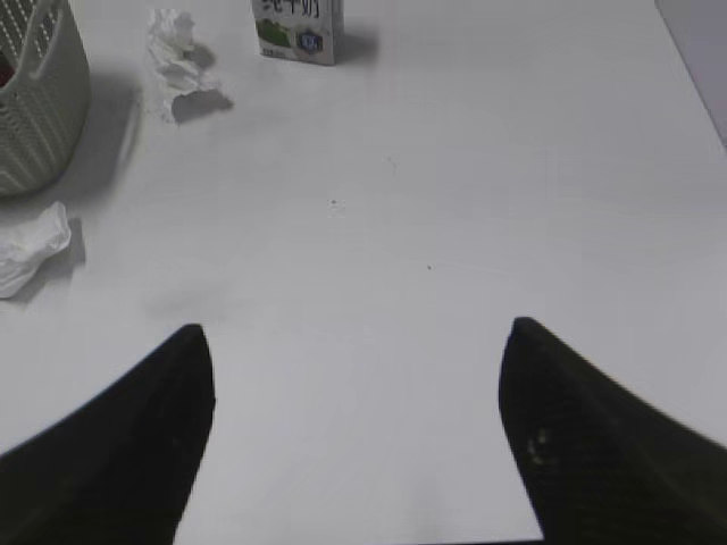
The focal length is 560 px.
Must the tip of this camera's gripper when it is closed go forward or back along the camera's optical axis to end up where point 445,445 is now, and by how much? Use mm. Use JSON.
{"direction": "forward", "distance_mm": 173}

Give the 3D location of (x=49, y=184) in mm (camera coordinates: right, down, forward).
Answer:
(-220, -47, 391)

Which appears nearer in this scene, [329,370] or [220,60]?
[329,370]

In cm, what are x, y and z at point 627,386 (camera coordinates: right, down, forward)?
(14.3, 7.4, 30.7)

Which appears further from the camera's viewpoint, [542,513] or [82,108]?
[82,108]

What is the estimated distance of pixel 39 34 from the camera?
1.181 ft

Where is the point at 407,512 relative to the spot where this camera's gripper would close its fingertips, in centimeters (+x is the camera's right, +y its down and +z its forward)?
(2.2, 10.4, 15.6)

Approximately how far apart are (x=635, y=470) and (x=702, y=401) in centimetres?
28.1

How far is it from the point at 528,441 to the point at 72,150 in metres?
0.390

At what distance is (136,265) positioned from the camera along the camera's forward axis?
0.357m

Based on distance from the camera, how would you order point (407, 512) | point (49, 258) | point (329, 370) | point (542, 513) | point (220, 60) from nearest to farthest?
point (542, 513)
point (407, 512)
point (329, 370)
point (49, 258)
point (220, 60)

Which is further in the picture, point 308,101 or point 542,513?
point 308,101

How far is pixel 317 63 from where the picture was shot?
44.8 cm

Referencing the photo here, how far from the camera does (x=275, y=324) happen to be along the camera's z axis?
333 millimetres

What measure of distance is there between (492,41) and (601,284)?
0.226 metres

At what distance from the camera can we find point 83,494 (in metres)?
0.068

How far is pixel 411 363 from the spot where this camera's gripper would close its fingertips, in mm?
202

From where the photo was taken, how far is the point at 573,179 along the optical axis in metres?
0.381

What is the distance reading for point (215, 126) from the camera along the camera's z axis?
1.369 feet

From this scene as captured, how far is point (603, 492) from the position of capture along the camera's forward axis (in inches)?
3.03

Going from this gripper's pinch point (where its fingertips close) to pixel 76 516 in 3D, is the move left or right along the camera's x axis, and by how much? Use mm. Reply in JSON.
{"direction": "left", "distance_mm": 33}

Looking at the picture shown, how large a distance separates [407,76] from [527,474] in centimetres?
37.7

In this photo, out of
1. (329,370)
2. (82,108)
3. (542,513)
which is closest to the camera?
(542,513)

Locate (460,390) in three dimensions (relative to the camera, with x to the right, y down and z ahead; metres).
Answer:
(0.052, 0.077, 0.309)

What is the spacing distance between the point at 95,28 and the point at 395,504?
445 millimetres

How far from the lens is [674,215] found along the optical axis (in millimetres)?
364

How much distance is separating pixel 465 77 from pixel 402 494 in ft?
1.003
